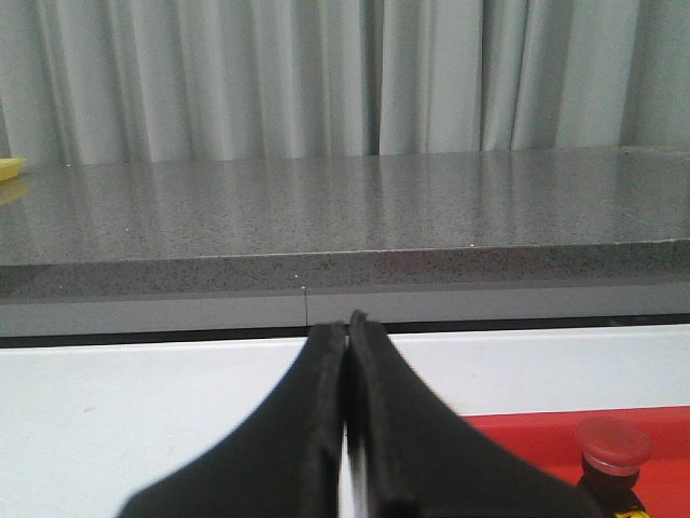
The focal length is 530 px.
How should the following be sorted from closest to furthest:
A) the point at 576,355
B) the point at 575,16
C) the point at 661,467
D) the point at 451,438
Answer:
1. the point at 451,438
2. the point at 661,467
3. the point at 576,355
4. the point at 575,16

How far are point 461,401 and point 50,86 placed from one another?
102.4 centimetres

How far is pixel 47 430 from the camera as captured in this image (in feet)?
1.460

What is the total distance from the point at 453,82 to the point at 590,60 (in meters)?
0.253

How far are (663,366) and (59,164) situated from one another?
1.131 meters

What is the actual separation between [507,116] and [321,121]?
1.221 feet

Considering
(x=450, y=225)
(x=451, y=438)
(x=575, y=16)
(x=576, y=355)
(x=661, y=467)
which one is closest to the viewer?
(x=451, y=438)

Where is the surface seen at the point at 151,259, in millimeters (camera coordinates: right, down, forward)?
(-204, 26, 556)

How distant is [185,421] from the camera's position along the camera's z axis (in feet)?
1.474

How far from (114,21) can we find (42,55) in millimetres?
162

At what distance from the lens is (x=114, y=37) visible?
1044 mm

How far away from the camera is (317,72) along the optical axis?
1065 millimetres

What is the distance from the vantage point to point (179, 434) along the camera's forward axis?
434mm

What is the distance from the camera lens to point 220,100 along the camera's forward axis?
3.443ft

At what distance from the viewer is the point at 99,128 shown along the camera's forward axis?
1.080m

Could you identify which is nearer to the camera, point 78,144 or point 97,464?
point 97,464

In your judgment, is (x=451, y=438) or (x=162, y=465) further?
(x=162, y=465)

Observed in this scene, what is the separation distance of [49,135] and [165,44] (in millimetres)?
311

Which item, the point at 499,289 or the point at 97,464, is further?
the point at 499,289

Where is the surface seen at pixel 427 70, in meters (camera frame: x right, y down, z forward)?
(0.155, -0.311, 1.006)

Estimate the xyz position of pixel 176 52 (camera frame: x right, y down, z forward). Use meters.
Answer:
(-0.336, -0.361, 1.053)

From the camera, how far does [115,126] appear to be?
1.090m

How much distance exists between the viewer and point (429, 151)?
1.060m
